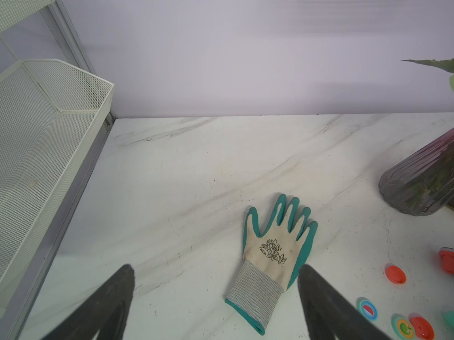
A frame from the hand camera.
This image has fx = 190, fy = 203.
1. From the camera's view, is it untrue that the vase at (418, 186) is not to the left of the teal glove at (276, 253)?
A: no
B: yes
A
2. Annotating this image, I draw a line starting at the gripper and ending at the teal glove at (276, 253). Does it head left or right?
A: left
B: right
B
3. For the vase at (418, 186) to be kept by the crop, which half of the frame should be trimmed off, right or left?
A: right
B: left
B
